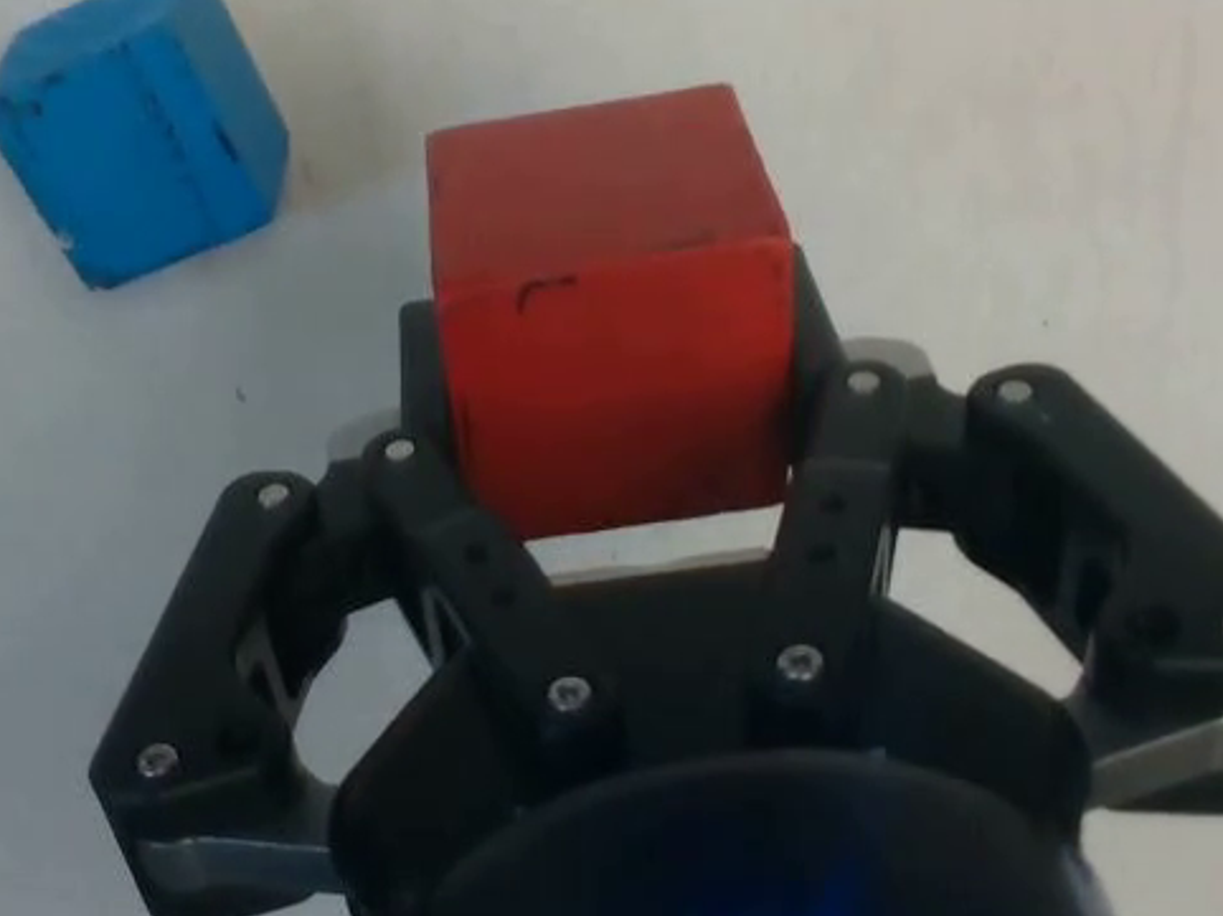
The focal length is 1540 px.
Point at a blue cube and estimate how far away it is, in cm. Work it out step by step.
Pixel: (135, 123)
Edges: (74, 5), (198, 252)
Size in the image = √((198 − 74)² + (252 − 5)²) = 276 px
Actual size ≈ 6.5 cm
Distance from the camera = focal length × actual size / size in the image = 1540 × 6.5 / 276 = 36.3 cm
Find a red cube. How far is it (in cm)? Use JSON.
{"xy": [612, 310], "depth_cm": 18.8}
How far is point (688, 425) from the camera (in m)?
0.199
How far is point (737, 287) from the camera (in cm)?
18.7
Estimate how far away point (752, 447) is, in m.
0.202
